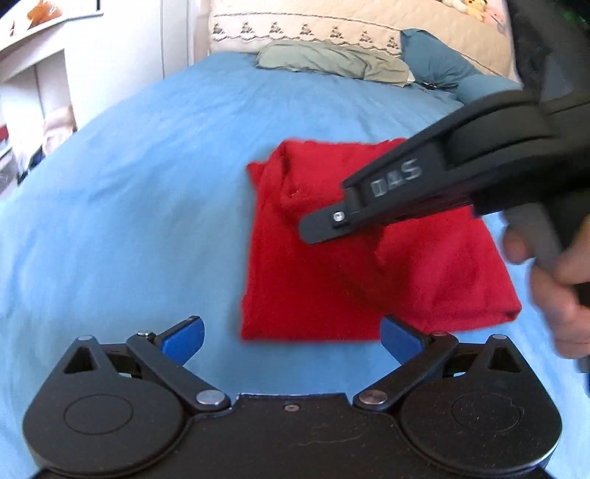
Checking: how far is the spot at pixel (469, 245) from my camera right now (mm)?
approx. 229 mm
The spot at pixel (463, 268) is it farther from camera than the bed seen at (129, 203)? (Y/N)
N
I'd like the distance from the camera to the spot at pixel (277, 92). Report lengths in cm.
approx. 57.6 cm
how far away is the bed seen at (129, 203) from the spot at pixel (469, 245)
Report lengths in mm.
approx. 345 mm
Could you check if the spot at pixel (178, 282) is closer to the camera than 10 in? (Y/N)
Y
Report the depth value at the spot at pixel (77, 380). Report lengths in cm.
approx. 5.4 cm
